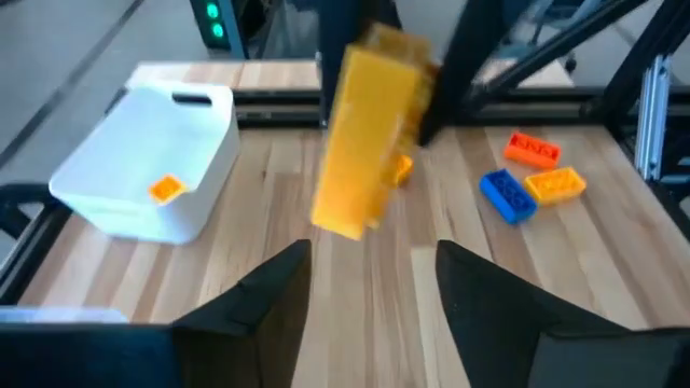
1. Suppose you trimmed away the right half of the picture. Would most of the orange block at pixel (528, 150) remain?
No.
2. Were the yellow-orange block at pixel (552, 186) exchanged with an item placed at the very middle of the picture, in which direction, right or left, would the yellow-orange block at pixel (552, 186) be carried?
Left.
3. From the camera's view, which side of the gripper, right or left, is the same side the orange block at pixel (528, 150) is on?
Right.
